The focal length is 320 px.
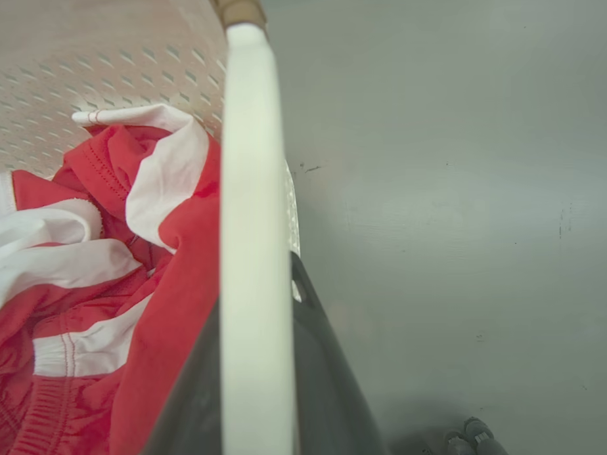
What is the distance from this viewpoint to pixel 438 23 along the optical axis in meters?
0.339

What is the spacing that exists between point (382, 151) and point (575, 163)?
166 millimetres

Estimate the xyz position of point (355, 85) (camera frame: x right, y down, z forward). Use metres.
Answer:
(0.053, -0.148, 0.356)

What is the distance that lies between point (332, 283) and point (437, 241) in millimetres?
109

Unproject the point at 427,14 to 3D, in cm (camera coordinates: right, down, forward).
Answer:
(12.2, -21.0, 34.2)

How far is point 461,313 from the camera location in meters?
0.309

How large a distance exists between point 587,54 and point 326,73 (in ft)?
0.769

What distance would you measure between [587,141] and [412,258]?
0.584 ft

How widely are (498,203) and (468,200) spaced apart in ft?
0.083

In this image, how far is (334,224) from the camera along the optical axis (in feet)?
1.139

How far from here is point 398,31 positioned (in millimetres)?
348

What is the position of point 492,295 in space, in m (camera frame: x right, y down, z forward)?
(0.173, 0.063, 0.305)

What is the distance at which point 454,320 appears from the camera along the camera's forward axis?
1.015ft

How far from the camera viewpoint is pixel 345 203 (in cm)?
34.8

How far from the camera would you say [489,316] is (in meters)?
0.303

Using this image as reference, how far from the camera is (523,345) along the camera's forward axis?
0.291 m

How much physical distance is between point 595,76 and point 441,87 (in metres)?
0.127

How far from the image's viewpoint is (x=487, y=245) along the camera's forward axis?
1.022 ft
